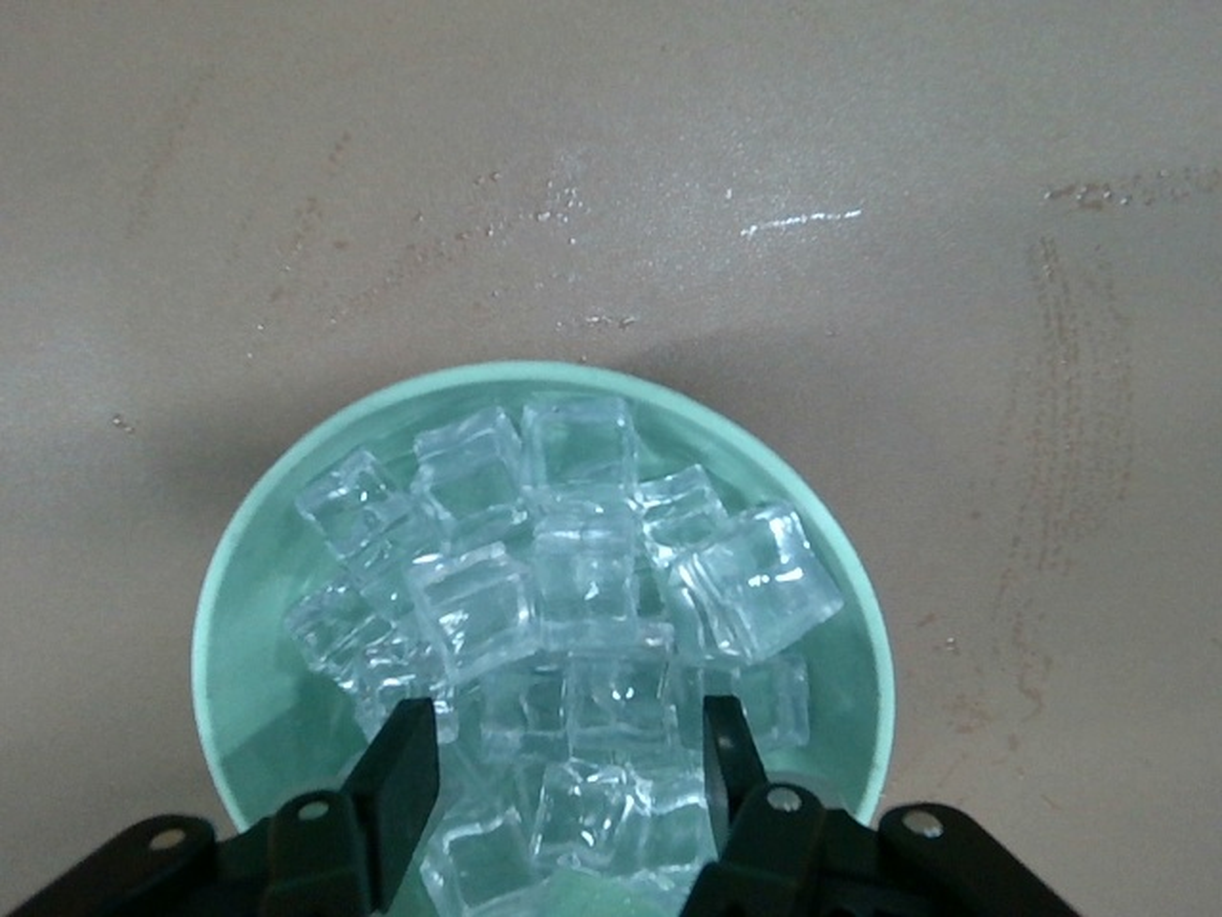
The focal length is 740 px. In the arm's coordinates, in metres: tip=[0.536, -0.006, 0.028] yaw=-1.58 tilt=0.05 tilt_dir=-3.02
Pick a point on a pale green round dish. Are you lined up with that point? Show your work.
Pale green round dish: pixel (239, 631)
Where the gripper would land: (566, 730)
Gap right in the picture ~ -0.062 m
Gap up in the picture ~ 0.031 m
Picture right, in the arm's axes = (cos(yaw), sin(yaw)) = (cos(-1.58), sin(-1.58)) = (-0.009, -1.000)
Picture up, in the arm's axes = (-sin(yaw), cos(yaw)) = (1.000, -0.009)
Move = gap right * picture right + gap up * picture up = -0.062 * (-0.009, -1.000) + 0.031 * (1.000, -0.009) = (0.032, 0.062) m
Target = tip + move = (0.536, -0.006) + (0.032, 0.062) = (0.568, 0.056) m
Distance to move = sqrt(0.032**2 + 0.062**2) = 0.070 m
Lined up (within 0.02 m)? 0.070 >= 0.02, so no
